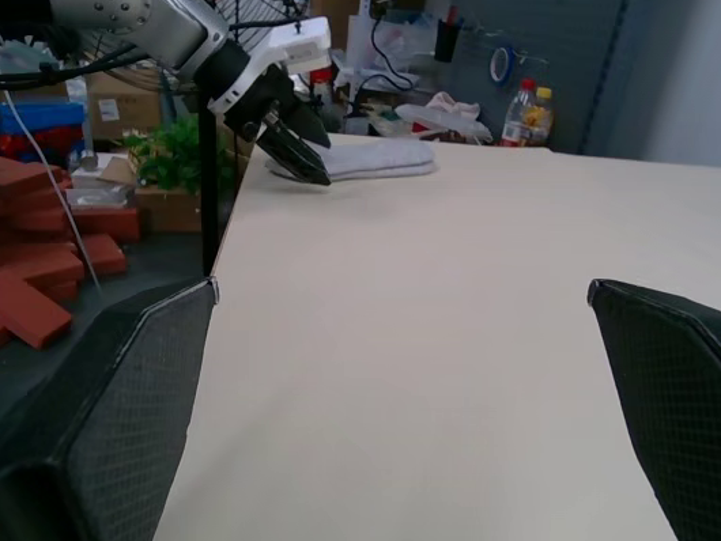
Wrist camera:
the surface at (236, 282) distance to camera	33 centimetres
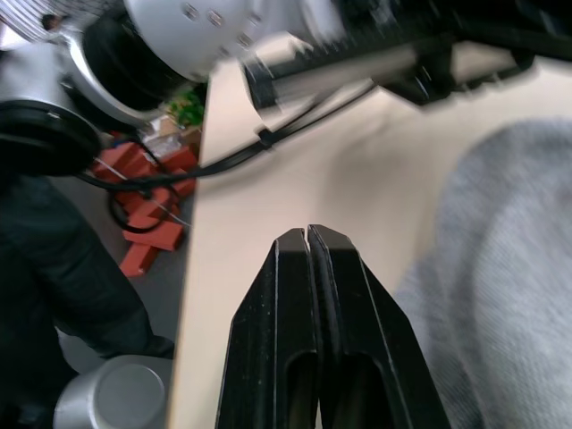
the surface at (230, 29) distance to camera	17 centimetres
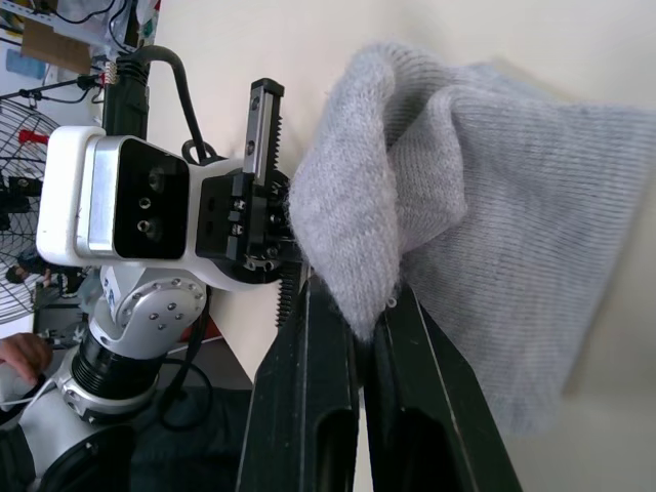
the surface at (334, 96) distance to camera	8 centimetres
